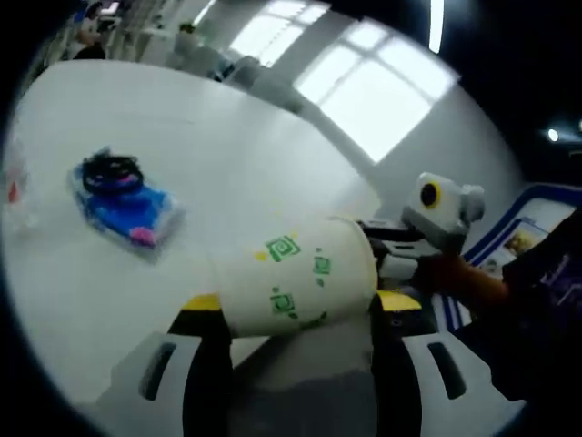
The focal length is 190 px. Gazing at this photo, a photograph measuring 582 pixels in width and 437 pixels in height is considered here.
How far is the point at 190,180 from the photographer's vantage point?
339 mm

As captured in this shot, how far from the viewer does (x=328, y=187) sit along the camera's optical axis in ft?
2.814

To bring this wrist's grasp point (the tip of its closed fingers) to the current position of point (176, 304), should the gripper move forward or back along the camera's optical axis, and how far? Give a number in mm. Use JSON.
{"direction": "forward", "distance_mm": 66}

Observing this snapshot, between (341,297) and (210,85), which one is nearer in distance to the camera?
(341,297)

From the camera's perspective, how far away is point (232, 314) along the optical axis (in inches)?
3.24

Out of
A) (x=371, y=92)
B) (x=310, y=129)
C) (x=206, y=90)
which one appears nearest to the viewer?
(x=206, y=90)

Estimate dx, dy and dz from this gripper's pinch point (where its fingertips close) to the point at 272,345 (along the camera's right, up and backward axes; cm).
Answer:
(-3.8, -15.1, -12.4)

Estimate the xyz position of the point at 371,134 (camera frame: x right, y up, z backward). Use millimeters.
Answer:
(909, 1001, -2149)

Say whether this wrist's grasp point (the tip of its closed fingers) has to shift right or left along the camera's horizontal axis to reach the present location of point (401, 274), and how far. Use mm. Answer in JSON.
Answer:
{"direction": "right", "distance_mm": 91}

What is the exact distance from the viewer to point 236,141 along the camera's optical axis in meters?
0.574

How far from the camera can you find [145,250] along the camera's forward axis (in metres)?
0.199

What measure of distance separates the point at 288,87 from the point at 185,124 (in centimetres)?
141.8

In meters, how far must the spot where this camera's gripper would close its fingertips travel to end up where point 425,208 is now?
0.155

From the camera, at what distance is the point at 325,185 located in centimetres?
84.3

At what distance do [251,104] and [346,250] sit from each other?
1157 mm

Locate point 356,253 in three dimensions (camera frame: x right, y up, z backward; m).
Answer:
(0.032, -0.021, -0.102)

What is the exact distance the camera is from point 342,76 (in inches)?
84.44

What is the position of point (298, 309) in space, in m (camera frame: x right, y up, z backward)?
(0.000, -0.047, -0.087)

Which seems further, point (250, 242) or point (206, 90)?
point (206, 90)

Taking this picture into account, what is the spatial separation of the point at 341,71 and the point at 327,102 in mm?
546

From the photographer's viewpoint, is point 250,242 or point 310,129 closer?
point 250,242

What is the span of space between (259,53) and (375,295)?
159.33 inches

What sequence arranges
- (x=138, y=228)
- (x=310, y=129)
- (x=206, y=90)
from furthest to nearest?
(x=310, y=129)
(x=206, y=90)
(x=138, y=228)

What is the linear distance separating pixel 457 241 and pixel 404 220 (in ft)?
0.238

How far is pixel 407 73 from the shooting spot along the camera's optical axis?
1698mm

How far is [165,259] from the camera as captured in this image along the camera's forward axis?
0.711 ft

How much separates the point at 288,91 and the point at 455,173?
2.063m
